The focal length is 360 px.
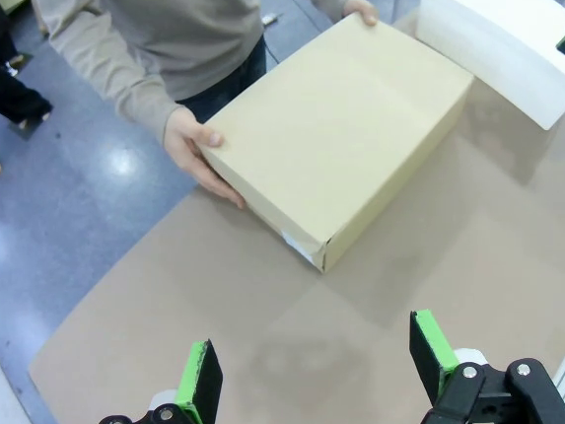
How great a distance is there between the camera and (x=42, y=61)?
2.067 meters

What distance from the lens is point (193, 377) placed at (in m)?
0.104

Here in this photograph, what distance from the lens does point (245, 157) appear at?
1.327ft

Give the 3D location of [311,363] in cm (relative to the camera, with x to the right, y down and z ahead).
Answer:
(3.5, 19.0, 41.9)

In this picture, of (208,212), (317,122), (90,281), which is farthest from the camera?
(90,281)

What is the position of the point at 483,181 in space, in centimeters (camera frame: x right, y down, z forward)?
(31.9, -5.2, 50.4)

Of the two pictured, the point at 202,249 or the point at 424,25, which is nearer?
the point at 202,249

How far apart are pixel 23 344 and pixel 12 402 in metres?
0.293

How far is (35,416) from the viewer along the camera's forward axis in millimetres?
1105

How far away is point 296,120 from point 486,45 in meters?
0.411

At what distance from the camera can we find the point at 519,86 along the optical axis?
524 millimetres

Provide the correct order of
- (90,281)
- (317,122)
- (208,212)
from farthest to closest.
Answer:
(90,281)
(208,212)
(317,122)

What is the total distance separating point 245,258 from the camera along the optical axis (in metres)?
0.481

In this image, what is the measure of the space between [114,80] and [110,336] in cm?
35.4

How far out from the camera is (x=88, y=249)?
1.420 meters

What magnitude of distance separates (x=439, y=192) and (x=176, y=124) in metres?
0.382

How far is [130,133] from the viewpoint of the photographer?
1666mm

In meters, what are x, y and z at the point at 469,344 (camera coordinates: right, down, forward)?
(0.251, 0.175, 0.408)

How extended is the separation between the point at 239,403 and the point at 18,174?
1967mm

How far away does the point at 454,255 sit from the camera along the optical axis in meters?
0.460

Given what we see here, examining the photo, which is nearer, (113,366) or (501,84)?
(113,366)

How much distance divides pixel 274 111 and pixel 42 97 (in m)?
2.228
